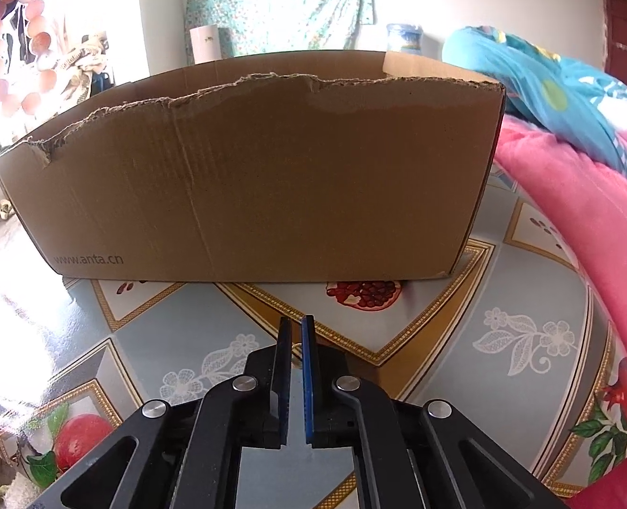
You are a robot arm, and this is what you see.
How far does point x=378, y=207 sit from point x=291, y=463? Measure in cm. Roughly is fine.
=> 11 cm
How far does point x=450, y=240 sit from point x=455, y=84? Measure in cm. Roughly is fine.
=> 8 cm
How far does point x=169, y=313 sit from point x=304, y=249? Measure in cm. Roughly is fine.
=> 8 cm
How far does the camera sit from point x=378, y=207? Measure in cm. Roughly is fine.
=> 12 cm
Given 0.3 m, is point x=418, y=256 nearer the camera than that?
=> yes
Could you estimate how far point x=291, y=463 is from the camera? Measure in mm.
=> 87 mm
